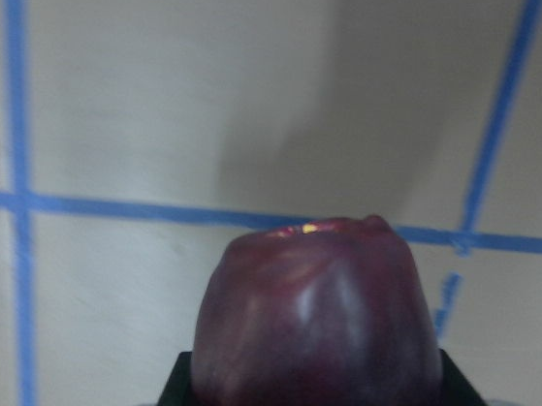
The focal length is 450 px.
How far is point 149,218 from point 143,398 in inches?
4.62

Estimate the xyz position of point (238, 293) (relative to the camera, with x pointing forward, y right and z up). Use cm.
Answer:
(15.0, -1.1, -3.0)

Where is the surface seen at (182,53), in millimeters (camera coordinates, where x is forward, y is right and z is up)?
(210, -41, 69)

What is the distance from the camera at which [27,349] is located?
0.256 meters

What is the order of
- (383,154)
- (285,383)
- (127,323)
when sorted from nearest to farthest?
(285,383) < (383,154) < (127,323)

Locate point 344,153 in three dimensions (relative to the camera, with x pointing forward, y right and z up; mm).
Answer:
(230, 38, 25)

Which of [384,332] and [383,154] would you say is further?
[383,154]

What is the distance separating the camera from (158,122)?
0.220 m

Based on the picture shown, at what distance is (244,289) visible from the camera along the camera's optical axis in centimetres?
14.8

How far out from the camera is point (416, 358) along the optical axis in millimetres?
140

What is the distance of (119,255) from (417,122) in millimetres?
170

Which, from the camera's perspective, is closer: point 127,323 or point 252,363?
point 252,363

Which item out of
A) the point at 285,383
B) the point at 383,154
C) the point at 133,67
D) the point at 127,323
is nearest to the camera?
the point at 285,383

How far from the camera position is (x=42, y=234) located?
234 millimetres

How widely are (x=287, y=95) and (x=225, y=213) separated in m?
0.069

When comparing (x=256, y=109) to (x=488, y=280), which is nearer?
(x=256, y=109)

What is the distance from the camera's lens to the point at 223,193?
23.3 centimetres

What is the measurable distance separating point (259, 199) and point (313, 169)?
0.032m

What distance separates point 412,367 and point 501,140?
14.8 cm

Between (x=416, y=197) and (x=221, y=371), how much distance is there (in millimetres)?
148

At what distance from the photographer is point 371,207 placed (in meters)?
0.241

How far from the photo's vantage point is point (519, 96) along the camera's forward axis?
227 millimetres

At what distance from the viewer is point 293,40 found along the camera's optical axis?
0.692 feet
